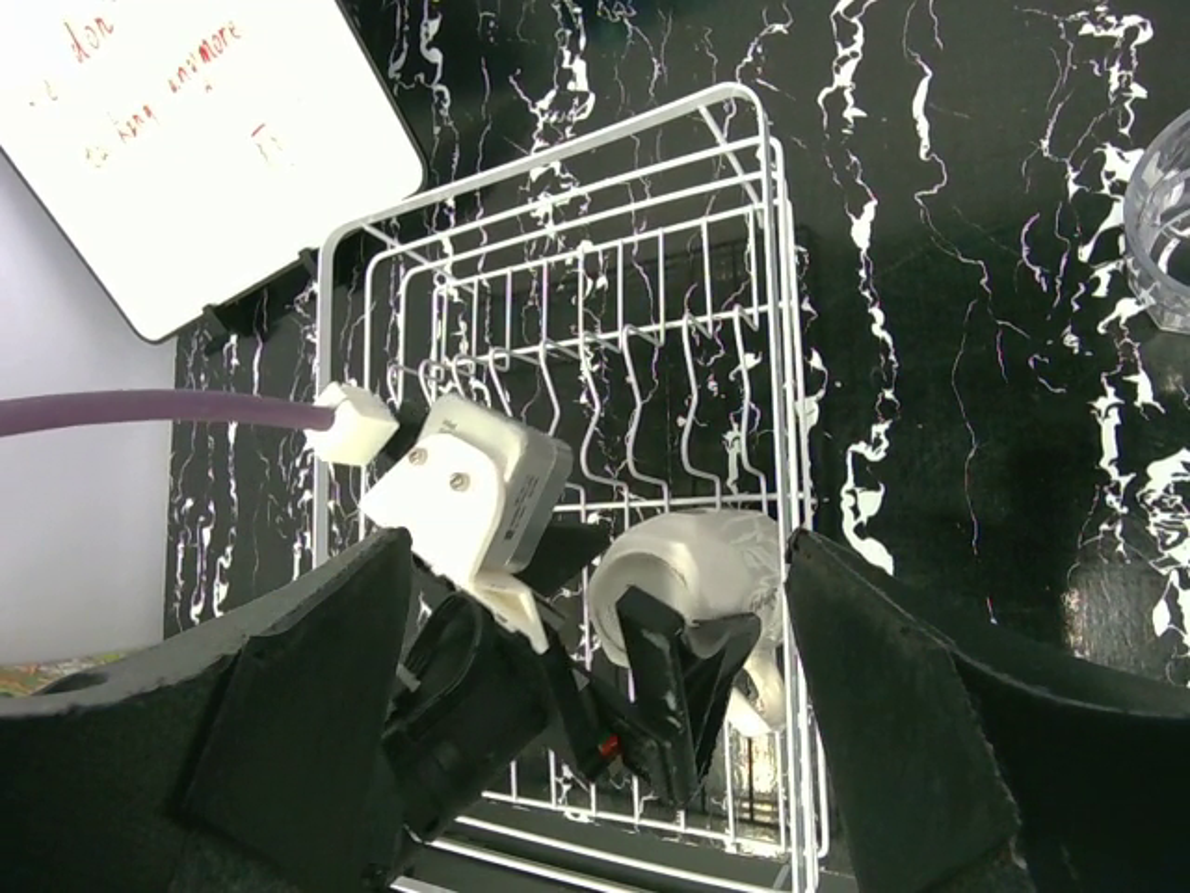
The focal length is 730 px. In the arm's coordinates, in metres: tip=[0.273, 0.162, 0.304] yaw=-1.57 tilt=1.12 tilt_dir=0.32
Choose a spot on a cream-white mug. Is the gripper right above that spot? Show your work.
Cream-white mug: pixel (709, 562)
Spot straight below the gripper: (892, 560)
Offset right in the picture ≈ -0.049 m
Offset up in the picture ≈ -0.002 m
Picture right, in the arm's axes = (cos(yaw), sin(yaw)) = (cos(-1.57), sin(-1.57)) = (0.001, -1.000)
Picture up, in the arm's axes = (-sin(yaw), cos(yaw)) = (1.000, 0.001)
Move = offset right × picture right + offset up × picture up = -0.049 × (0.001, -1.000) + (-0.002) × (1.000, 0.001) = (-0.002, 0.049) m
Target = tip + move = (0.273, 0.162) + (-0.002, 0.049) = (0.271, 0.211) m
Length of the move = √((-0.002)² + 0.049²) = 0.049 m
Lined up (within 0.02 m)? 0.049 ≥ 0.02, so no
